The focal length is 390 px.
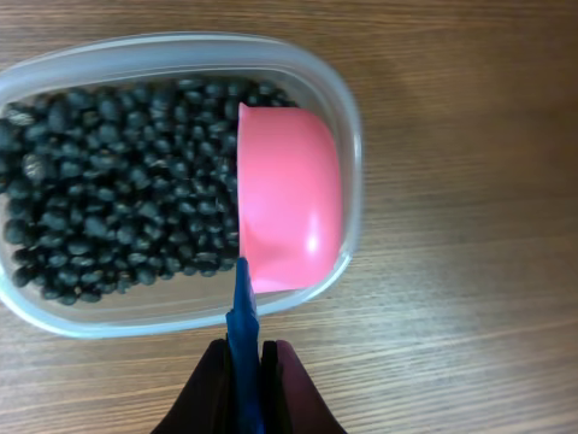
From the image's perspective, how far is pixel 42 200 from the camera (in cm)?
15.2

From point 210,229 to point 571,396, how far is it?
14.86 inches

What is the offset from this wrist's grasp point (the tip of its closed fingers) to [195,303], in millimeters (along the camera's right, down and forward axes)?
(-53, 23, 160)

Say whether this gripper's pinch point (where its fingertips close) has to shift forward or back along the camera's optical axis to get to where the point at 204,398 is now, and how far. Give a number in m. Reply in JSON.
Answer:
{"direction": "back", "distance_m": 0.030}

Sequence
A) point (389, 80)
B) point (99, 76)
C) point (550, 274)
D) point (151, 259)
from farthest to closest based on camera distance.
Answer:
point (550, 274)
point (389, 80)
point (151, 259)
point (99, 76)

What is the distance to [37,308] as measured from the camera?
157mm

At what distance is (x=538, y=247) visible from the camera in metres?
0.305

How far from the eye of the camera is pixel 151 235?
0.568 ft

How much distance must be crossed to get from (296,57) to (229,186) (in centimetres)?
6.7

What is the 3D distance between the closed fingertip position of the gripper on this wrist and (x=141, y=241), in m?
0.098

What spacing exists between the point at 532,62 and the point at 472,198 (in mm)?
89

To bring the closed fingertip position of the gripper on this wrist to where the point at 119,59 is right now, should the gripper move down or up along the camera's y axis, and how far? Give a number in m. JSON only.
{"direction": "up", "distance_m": 0.091}

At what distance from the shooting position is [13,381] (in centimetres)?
24.4

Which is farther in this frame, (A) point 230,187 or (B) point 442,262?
(B) point 442,262

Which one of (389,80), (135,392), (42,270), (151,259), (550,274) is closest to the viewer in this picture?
(42,270)

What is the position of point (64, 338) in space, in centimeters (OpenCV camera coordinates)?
(-14.7, 7.9, 24.2)

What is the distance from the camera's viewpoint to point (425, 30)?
0.754 ft

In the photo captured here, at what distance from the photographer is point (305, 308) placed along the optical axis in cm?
27.7

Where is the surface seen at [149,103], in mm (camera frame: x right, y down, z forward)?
(-58, -47, 158)

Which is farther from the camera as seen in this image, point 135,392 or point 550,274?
point 550,274

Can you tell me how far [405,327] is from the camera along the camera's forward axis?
302mm

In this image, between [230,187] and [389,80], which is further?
[389,80]

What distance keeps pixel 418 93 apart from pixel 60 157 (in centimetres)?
19.9

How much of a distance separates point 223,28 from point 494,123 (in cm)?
17.9

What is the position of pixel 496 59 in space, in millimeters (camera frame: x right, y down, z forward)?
(124, -95, 246)

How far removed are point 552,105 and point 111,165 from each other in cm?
27.1

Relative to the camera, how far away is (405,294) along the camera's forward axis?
0.958 feet
